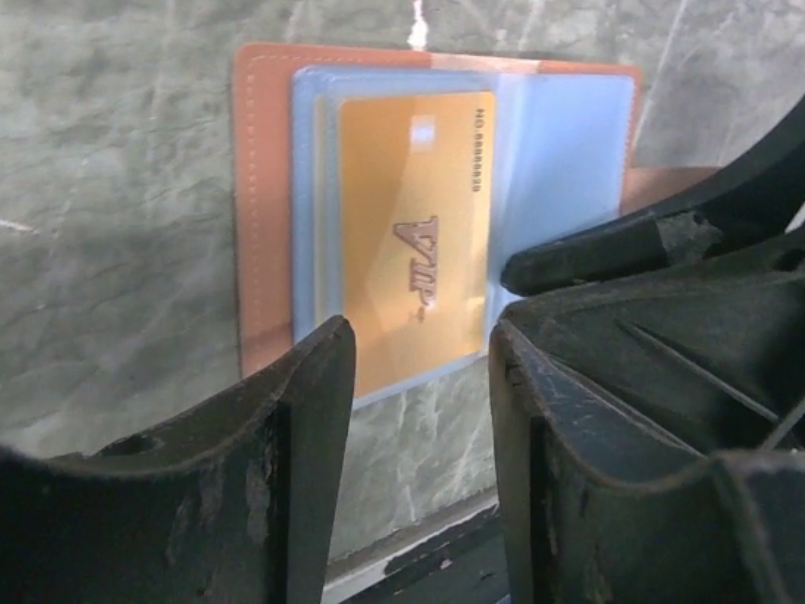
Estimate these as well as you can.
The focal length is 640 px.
longest side of the yellow-orange VIP credit card seen at (x=413, y=140) = 3.4 in
camera-to-yellow-orange VIP credit card seen at (x=413, y=140) distance = 6.9 in
